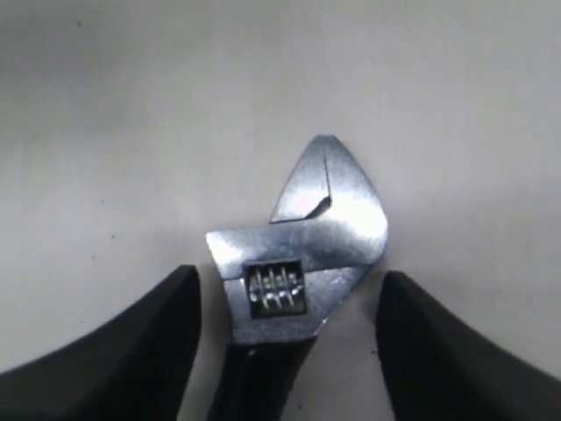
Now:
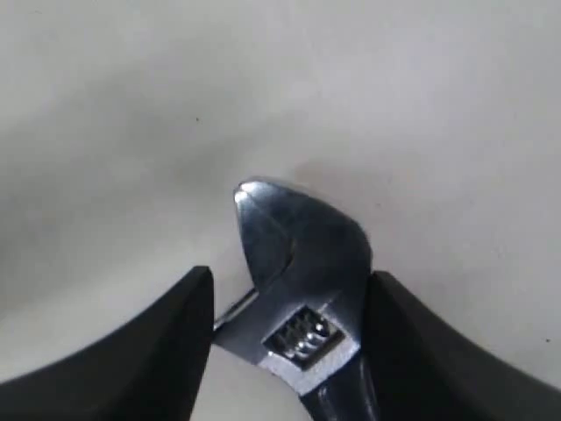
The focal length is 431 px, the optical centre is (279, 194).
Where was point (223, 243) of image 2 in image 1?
[52, 146]
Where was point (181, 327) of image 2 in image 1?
on the gripper
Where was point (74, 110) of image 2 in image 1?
out of view
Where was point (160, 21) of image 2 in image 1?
out of view
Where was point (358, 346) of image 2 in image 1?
moved
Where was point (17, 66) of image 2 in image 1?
out of view
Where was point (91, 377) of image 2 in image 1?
on the gripper
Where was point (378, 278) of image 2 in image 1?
on the gripper
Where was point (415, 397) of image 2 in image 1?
on the gripper
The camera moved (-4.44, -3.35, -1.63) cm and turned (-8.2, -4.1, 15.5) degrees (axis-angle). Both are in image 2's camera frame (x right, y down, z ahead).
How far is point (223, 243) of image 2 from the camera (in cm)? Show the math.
Match in image 1: (52, 146)
Lens distortion: small
Corrected for the turn = (52, 146) rotated by (8.2, 4.1, -15.5) degrees = (74, 144)
Shift in x = 74 - 223 = -149 px
Pixels from centre = 74 - 279 = -205 px
Depth = (focal length × move right - pixels from centre × move ahead) / shift = (431 × (-4.44) - (-205) × (-1.63)) / (-149) = (-1913.64 - 334.15) / (-149) = -2247.79 / (-149) = 15.1 cm
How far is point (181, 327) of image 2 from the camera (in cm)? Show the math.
Match in image 1: it moves with the camera, so can't triangulate
Depth ≈ 8.7 cm
